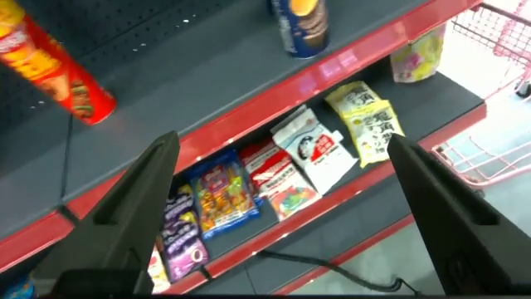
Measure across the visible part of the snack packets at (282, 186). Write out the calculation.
Actual size ≈ 14.1 cm
Opposite edges: (269, 168), (300, 209)
Size in pixels = √((300 - 269)² + (209 - 168)²) = 51 px
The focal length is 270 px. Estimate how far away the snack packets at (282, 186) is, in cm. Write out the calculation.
Depth = focal length · actual size / size in pixels = 270 · 14.1 / 51 = 74.6 cm
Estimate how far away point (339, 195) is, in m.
0.724
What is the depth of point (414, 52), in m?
0.775
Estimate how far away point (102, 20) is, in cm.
51.4
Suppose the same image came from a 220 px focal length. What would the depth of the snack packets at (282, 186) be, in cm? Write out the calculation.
Depth = focal length · actual size / size in pixels = 220 · 14.1 / 51 = 60.8 cm
